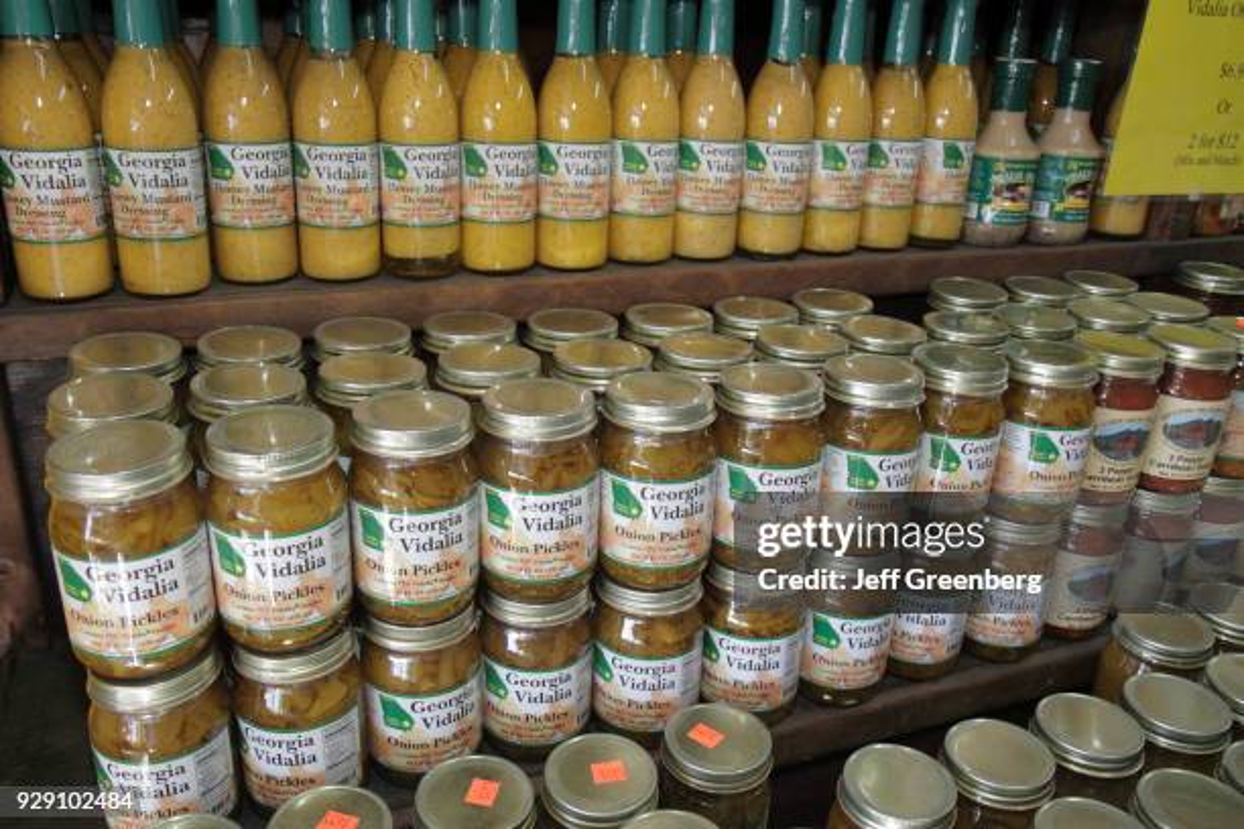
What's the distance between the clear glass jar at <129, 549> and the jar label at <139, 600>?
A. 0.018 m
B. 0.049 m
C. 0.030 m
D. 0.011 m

C.

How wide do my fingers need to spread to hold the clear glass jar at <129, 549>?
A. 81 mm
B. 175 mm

A.

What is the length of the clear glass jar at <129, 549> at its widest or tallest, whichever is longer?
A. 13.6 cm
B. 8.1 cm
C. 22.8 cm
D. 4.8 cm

A.

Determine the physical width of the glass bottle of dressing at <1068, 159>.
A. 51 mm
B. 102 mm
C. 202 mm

A.

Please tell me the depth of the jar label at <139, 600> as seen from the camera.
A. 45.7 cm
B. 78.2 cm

B.

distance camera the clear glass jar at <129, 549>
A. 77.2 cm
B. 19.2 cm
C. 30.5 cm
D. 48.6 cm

A.

